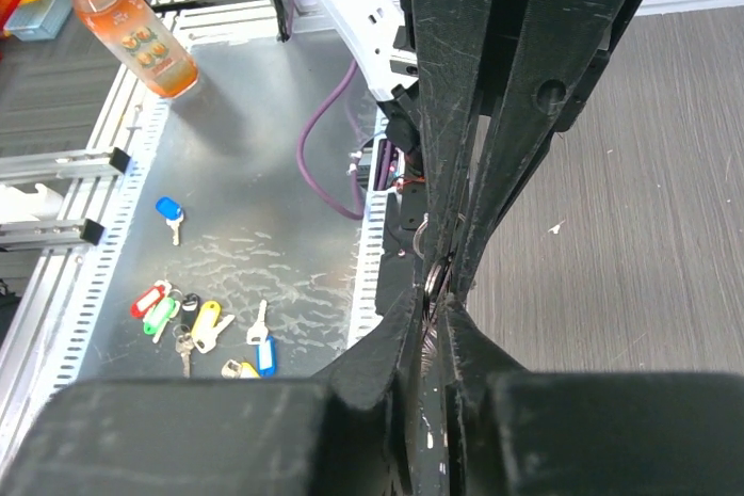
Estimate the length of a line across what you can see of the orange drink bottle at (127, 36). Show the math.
Physical span ≈ 7.5 cm
Edge pixels: (112, 52), (153, 13)
Apparent span = √((153 - 112)² + (52 - 13)²) = 57 px
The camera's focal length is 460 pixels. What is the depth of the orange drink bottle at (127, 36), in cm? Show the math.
Distance from the camera = focal length × physical span / apparent span = 460 × 7.5 / 57 = 60.5 cm
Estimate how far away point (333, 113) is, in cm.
64.2
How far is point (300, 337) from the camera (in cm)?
51.5
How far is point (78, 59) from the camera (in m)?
2.067
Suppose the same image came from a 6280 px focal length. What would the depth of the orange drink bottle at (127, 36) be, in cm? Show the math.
Distance from the camera = focal length × physical span / apparent span = 6280 × 7.5 / 57 = 826.3 cm
